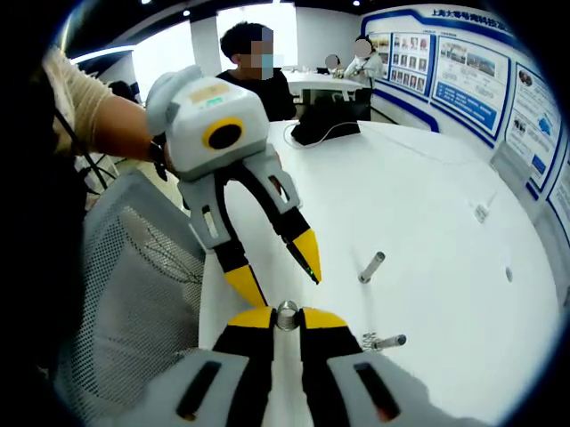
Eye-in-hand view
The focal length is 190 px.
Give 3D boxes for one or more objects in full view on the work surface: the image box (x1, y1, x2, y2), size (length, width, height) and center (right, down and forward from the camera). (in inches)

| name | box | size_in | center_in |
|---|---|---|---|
| silver metal cylinder | [358, 252, 386, 284] | [0.6, 0.4, 2.3] | [3.9, 2.6, 7.8] |

